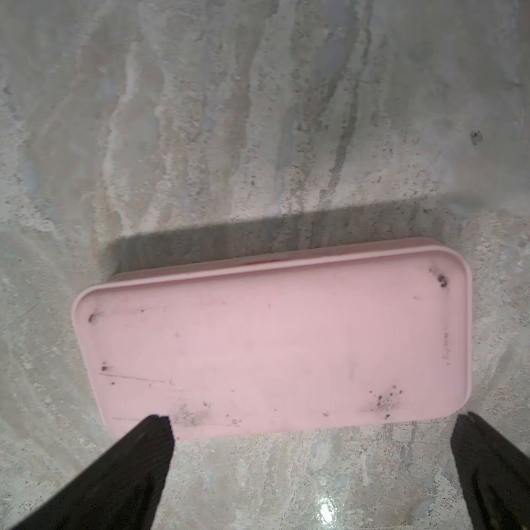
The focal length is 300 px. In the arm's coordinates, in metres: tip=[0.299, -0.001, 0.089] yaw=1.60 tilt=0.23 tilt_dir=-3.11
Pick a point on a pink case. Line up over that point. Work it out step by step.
Pink case: pixel (274, 339)
Going straight down, the gripper lands at: (303, 346)
Error right in the image ≈ -0.014 m
Error up in the image ≈ 0.002 m
Image right, in the arm's axes = (cos(yaw), sin(yaw)) = (cos(1.60), sin(1.60)) = (-0.029, 1.000)
Image up, in the arm's axes = (-sin(yaw), cos(yaw)) = (-1.000, -0.029)
Move = error right * image right + error up * image up = -0.014 * (-0.029, 1.000) + 0.002 * (-1.000, -0.029) = (-0.002, -0.014) m
New position = tip + move = (0.299, -0.001) + (-0.002, -0.014) = (0.297, -0.015) m
Distance to move = sqrt((-0.002)^2 + (-0.014)^2) = 0.014 m
Lined up before moving (within 0.02 m)? 0.014 < 0.02, so yes
